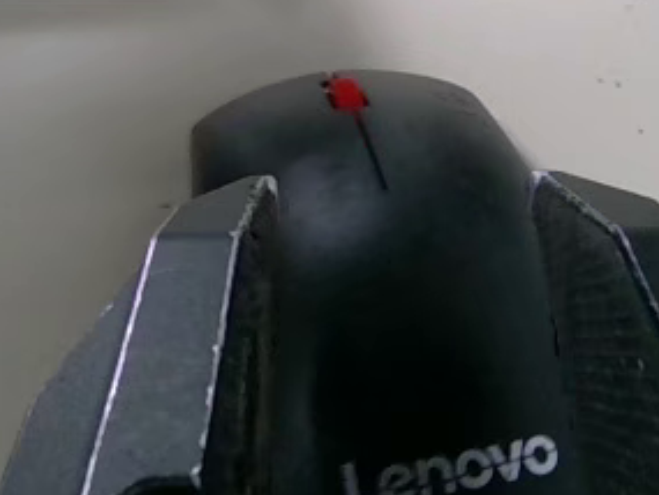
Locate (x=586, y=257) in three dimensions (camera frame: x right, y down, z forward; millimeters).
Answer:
(23, 1, 81)

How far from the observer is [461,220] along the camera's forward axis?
0.125 metres

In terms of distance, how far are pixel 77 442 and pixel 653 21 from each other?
0.666 ft

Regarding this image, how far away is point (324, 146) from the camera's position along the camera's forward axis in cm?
13.9

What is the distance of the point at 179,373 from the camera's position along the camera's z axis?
0.205ft

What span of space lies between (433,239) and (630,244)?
50mm

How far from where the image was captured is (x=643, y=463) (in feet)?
0.225

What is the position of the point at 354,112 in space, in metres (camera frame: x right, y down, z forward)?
(0.004, -0.022, 0.146)

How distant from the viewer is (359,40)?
8.70 inches

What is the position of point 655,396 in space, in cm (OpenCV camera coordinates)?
(2.3, 1.0, 6.6)

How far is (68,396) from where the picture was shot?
0.205 ft

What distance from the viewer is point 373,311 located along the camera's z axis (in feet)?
0.370

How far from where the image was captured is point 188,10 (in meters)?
0.233

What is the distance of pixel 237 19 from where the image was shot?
0.752 feet
